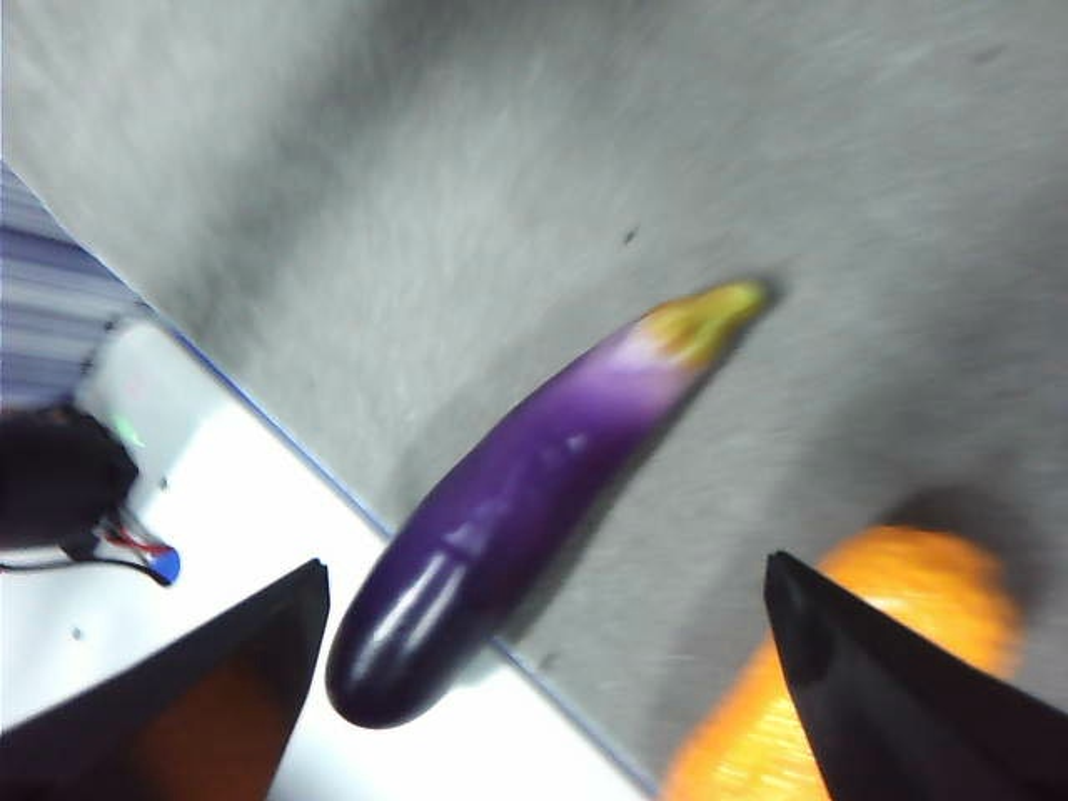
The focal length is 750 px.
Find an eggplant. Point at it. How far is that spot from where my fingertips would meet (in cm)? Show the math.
Where the fingertips would meet: pixel (553, 579), depth ≈ 12.3 cm
Eggplant: pixel (534, 484), depth ≈ 23.8 cm
Forward = object depth - fingertip depth = 23.8 - 12.3 = 11.5 cm
Right of the fingertips ≈ -0.5 cm
Down from the fingertips ≈ -0.2 cm
Total distance = √(forward² + right² + down²) = √(11.5² + (-0.5)² + (-0.2)²) = 11.5 cm
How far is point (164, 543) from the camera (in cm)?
35.6
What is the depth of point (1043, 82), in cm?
21.2
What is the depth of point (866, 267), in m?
0.230
